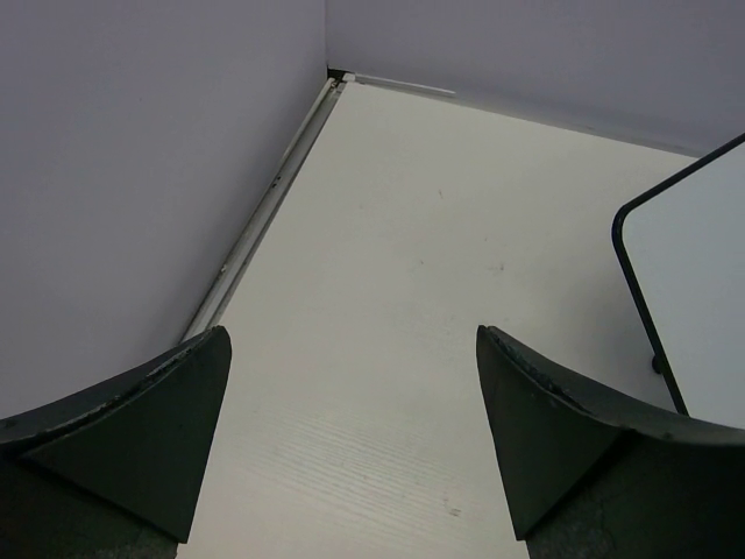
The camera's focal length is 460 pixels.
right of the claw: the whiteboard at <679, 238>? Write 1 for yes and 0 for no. 1
